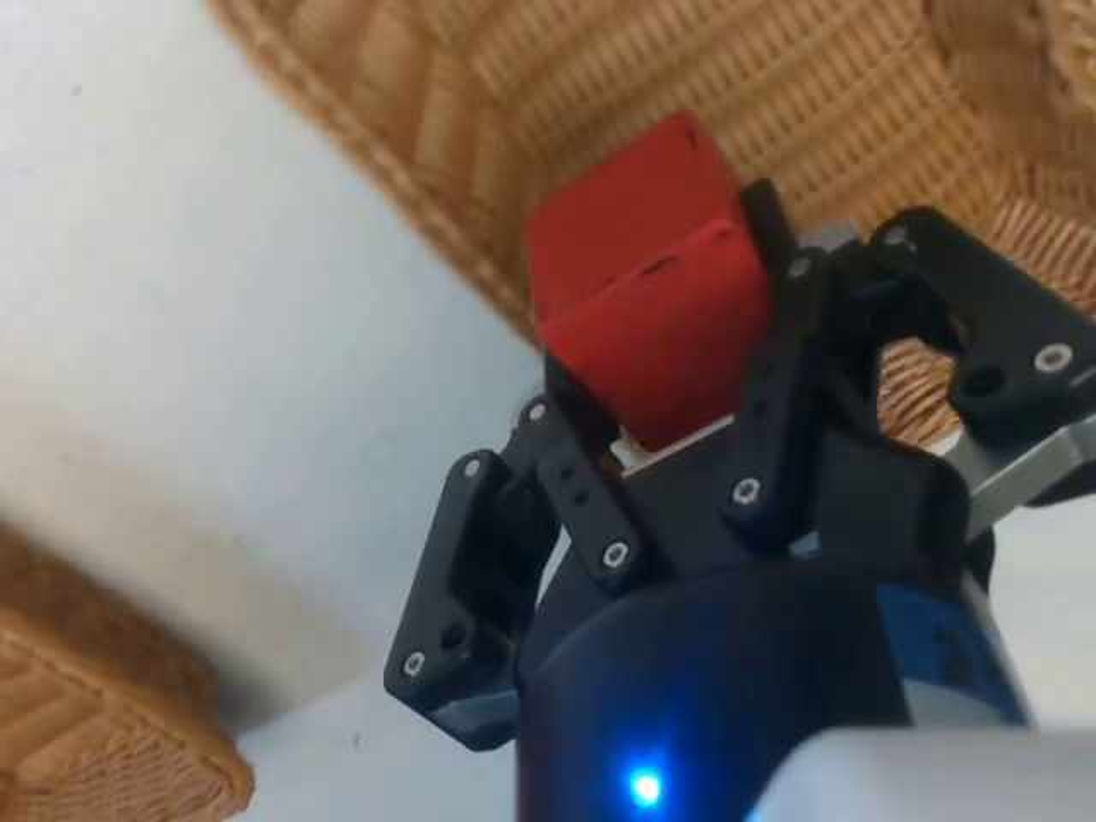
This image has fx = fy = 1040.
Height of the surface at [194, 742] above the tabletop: 67 mm
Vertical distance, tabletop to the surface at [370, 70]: 44 mm
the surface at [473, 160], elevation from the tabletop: 38 mm
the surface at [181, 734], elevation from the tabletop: 66 mm
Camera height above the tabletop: 342 mm
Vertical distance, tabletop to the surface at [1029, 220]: 20 mm
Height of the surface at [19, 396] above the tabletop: 0 mm
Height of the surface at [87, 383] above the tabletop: 0 mm
